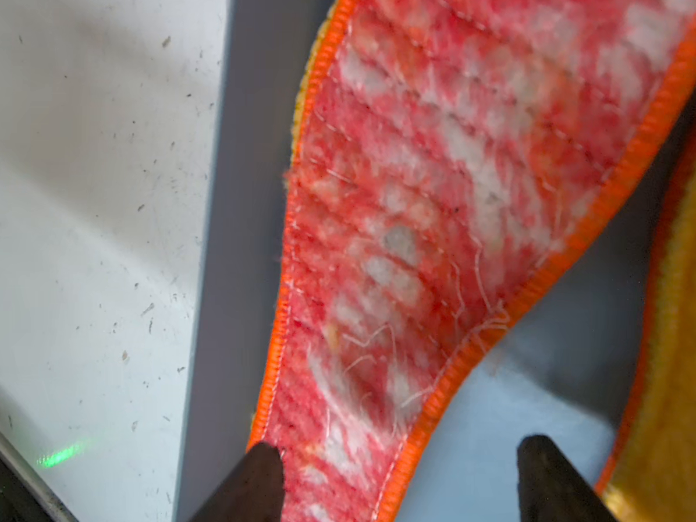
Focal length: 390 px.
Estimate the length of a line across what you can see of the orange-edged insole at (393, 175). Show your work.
Real size ~ 7.9 cm
Endpoints: (293, 127), (571, 262)
Size in the image = sqrt((571 - 293)**2 + (262 - 127)**2) = 309 px
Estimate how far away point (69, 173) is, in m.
0.19
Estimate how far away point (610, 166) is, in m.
0.08
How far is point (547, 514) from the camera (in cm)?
8.5
